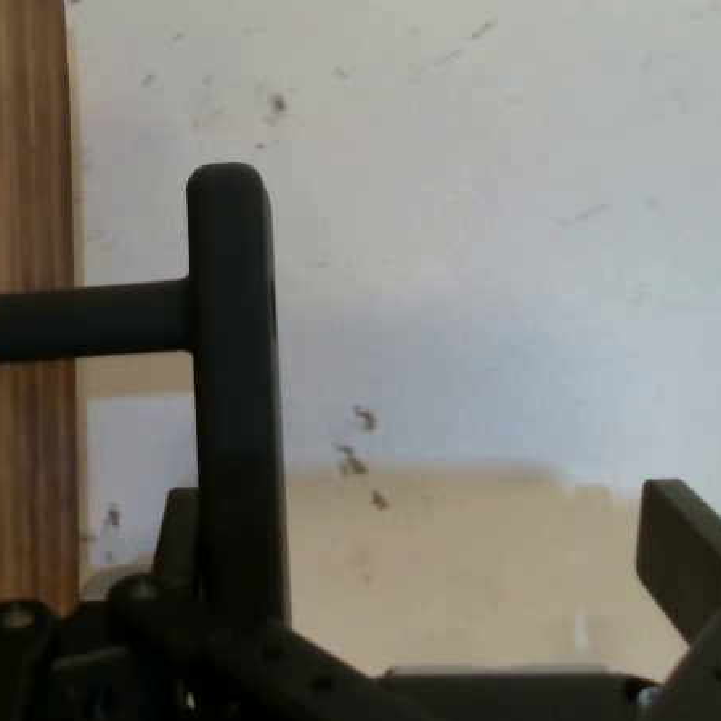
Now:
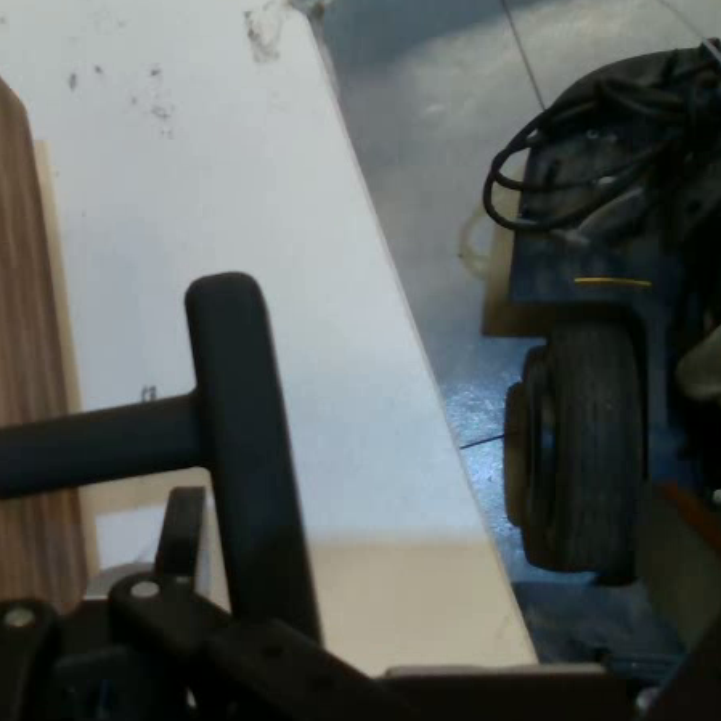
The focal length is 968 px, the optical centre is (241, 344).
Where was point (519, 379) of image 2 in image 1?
out of view
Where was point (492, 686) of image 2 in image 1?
on the gripper
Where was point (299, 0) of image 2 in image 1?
out of view
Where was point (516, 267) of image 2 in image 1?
out of view
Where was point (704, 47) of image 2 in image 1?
out of view
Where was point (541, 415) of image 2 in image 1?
out of view
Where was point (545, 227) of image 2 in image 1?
out of view
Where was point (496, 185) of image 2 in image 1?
out of view
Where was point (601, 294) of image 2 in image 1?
out of view
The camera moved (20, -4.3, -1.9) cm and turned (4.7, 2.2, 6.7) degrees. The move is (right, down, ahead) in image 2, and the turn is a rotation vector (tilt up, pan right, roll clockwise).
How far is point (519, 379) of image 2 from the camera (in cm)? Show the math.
In image 1: out of view, so can't triangulate
Estimated depth ≈ 77.0 cm
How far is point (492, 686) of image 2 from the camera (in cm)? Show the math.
In image 1: it moves with the camera, so can't triangulate
Estimated depth ≈ 10.9 cm
